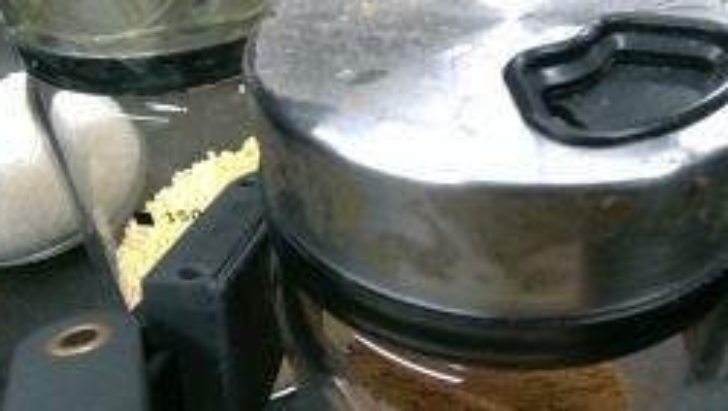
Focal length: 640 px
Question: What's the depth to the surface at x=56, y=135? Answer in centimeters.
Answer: Roughly 11.8 cm.

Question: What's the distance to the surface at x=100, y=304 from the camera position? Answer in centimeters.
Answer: Roughly 18.8 cm.

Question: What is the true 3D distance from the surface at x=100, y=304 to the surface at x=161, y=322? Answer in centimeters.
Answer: Roughly 12.8 cm.

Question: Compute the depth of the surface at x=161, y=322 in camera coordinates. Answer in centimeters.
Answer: Roughly 7.2 cm.

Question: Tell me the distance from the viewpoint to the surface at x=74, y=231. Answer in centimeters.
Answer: Roughly 20.0 cm.

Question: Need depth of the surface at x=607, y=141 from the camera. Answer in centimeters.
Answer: Roughly 5.4 cm.

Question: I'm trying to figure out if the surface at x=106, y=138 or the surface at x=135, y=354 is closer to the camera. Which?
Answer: The surface at x=135, y=354.

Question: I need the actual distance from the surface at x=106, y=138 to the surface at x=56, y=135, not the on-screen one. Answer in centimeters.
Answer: Roughly 1.2 cm.

